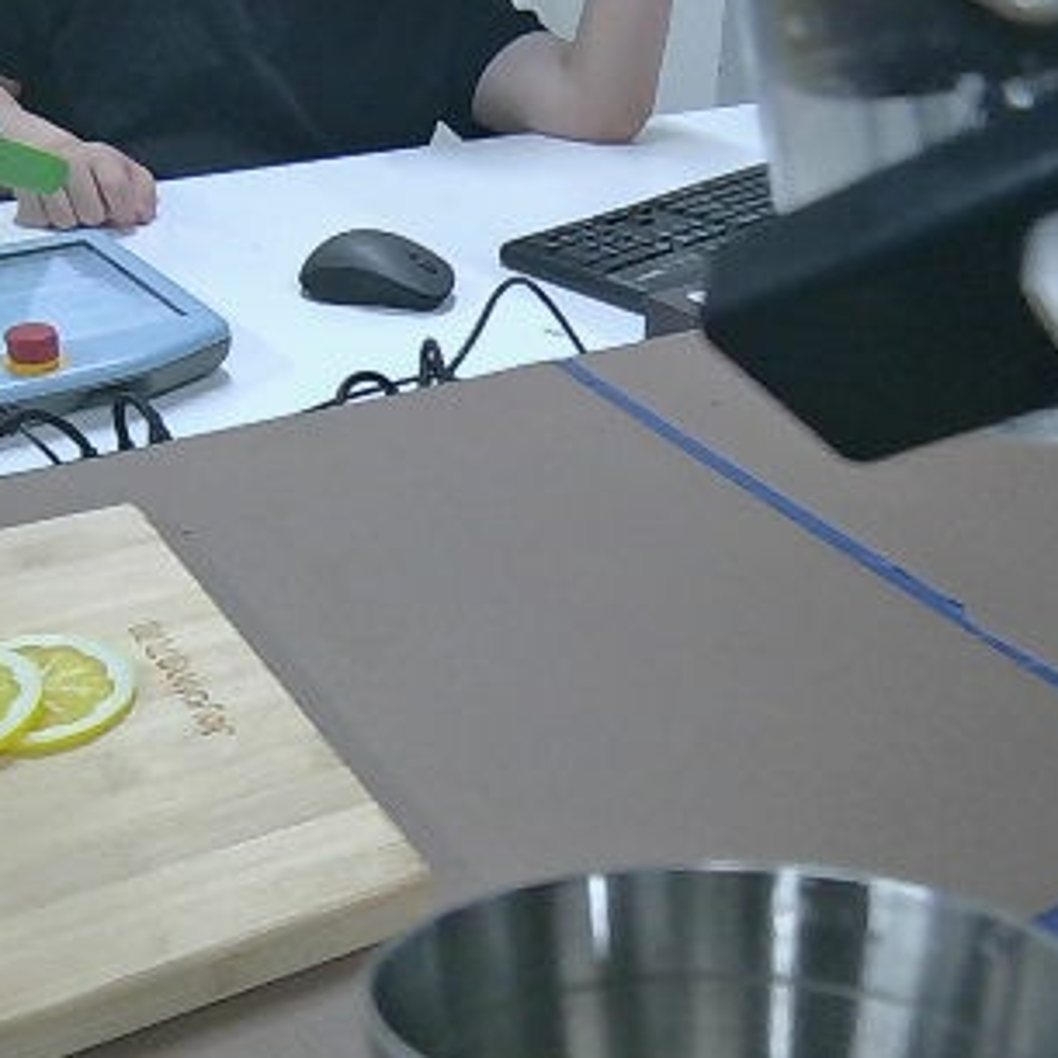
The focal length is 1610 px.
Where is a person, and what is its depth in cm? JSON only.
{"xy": [261, 8], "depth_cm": 142.5}
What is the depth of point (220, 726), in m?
0.467
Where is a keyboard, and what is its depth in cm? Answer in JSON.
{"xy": [660, 223], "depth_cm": 121.5}
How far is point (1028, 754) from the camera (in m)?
0.503
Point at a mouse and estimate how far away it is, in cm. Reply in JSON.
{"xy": [372, 265], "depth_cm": 108.8}
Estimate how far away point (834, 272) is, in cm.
10.8
